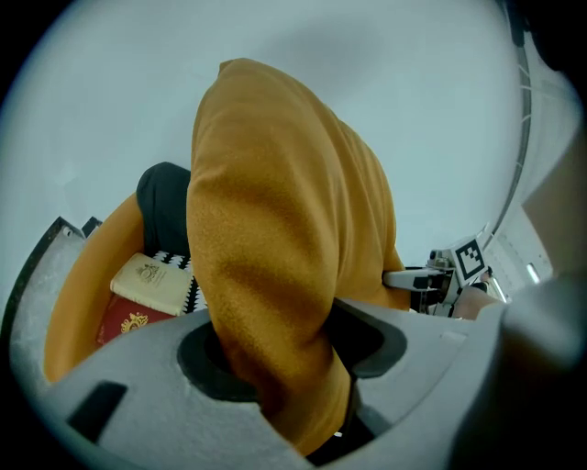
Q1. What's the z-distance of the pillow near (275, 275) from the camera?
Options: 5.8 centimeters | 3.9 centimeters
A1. 5.8 centimeters

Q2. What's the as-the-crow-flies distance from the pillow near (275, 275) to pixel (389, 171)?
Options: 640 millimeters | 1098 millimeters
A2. 640 millimeters

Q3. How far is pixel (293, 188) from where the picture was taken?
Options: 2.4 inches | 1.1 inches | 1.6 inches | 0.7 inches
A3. 2.4 inches

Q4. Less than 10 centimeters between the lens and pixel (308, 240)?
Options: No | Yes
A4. Yes

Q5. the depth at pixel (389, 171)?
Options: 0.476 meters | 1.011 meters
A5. 0.476 meters

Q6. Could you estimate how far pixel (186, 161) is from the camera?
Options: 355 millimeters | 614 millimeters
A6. 355 millimeters

